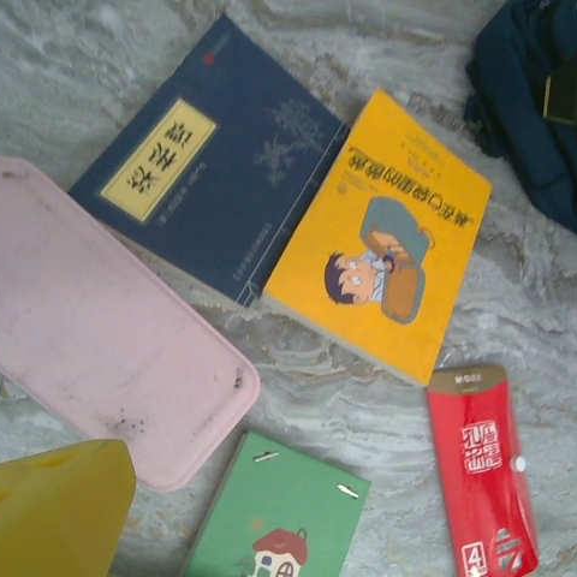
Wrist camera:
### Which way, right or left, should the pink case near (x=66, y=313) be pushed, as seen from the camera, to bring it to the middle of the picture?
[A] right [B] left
[A] right

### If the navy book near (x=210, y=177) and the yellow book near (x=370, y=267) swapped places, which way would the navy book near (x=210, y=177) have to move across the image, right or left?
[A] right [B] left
[A] right

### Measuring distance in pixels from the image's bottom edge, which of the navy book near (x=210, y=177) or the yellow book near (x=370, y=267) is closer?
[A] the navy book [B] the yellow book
[B] the yellow book

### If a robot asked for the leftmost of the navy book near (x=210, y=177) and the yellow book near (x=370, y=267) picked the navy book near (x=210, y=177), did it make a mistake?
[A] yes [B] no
[B] no

